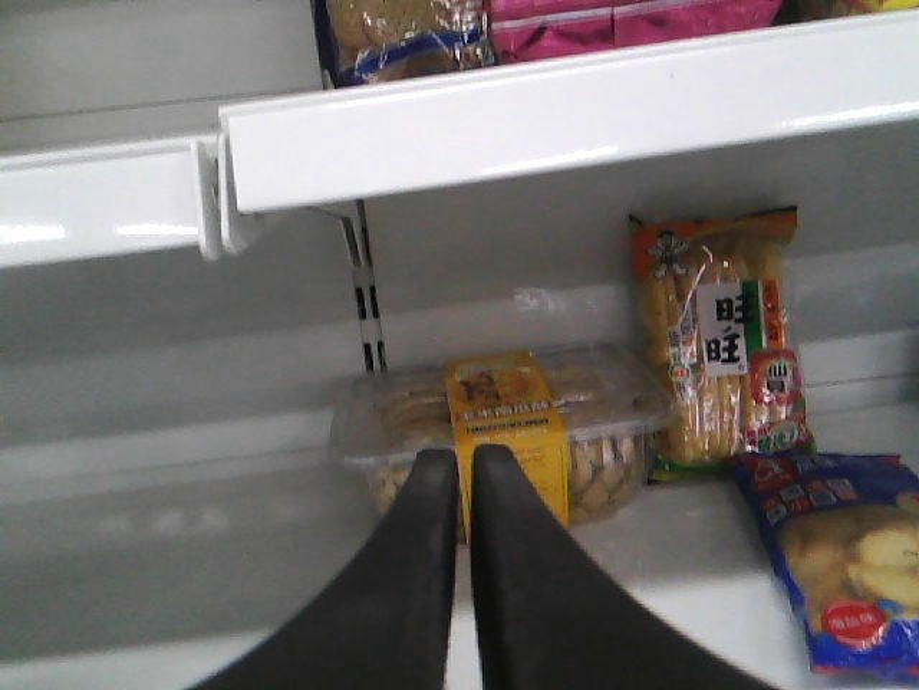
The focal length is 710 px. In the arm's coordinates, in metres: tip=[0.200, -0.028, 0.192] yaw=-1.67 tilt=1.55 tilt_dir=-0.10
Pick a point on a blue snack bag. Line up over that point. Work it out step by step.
Blue snack bag: at (847, 552)
Where the gripper would land: below the picture
Error right in the picture ≈ 0.200 m
Error up in the picture ≈ 0.225 m
Picture right, in the arm's axes = (cos(yaw), sin(yaw)) = (cos(-1.67), sin(-1.67)) = (-0.099, -0.995)
Picture up, in the arm's axes = (-sin(yaw), cos(yaw)) = (0.995, -0.099)
Move = error right × picture right + error up × picture up = 0.200 × (-0.099, -0.995) + 0.225 × (0.995, -0.099) = (0.204, -0.221) m
Target = tip + move = (0.200, -0.028) + (0.204, -0.221) = (0.404, -0.249) m
Distance to move = √(0.204² + (-0.221)²) = 0.301 m
Already lined up (within 0.02 m)? 0.301 ≥ 0.02, so no
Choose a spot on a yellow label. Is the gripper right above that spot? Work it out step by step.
Yellow label: at (503, 417)
Where the gripper would land: below the picture
Error right in the picture ≈ 0.015 m
Error up in the picture ≈ 0.324 m
Picture right, in the arm's axes = (cos(yaw), sin(yaw)) = (cos(-1.67), sin(-1.67)) = (-0.099, -0.995)
Picture up, in the arm's axes = (-sin(yaw), cos(yaw)) = (0.995, -0.099)
Move = error right × picture right + error up × picture up = 0.015 × (-0.099, -0.995) + 0.324 × (0.995, -0.099) = (0.321, -0.047) m
Target = tip + move = (0.200, -0.028) + (0.321, -0.047) = (0.521, -0.075) m
Distance to move = √(0.321² + (-0.047)²) = 0.324 m
Lined up (within 0.02 m)? 0.324 ≥ 0.02, so no
